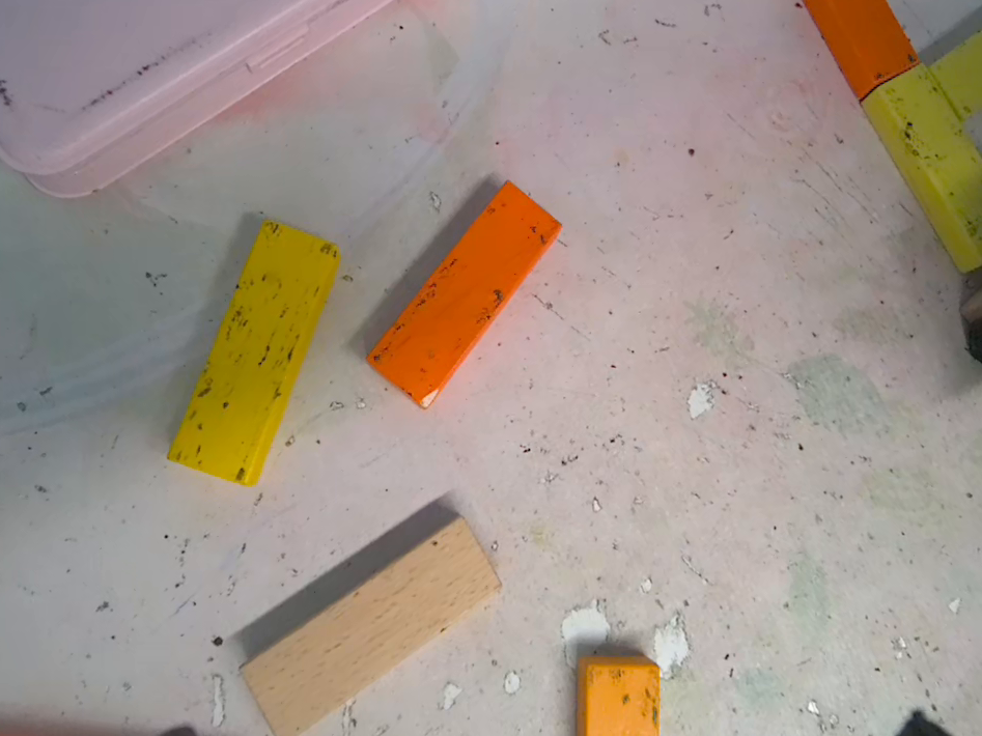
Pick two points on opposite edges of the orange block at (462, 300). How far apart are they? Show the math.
Actual span ≈ 8.6 cm
Opposite edges: (395, 385), (538, 205)
Span in pixels = √((538 - 395)² + (385 - 205)²) = 230 px
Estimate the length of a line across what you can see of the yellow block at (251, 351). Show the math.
Actual span ≈ 3.1 cm
Opposite edges: (216, 338), (299, 370)
Span in pixels = √((299 - 216)² + (370 - 338)²) = 89 px
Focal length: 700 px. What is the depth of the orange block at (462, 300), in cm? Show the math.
Distance = focal length · actual span / span in pixels = 700 · 8.6 / 230 = 26.2 cm
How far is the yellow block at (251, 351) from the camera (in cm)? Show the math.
Distance = focal length · actual span / span in pixels = 700 · 3.1 / 89 = 24.4 cm
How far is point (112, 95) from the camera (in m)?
0.24
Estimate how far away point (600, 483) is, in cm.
27.9
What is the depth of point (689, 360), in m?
0.29
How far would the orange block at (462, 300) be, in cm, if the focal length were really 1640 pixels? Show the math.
Distance = focal length · actual span / span in pixels = 1640 · 8.6 / 230 = 61.3 cm
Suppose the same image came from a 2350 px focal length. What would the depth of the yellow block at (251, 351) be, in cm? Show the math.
Distance = focal length · actual span / span in pixels = 2350 · 3.1 / 89 = 81.9 cm
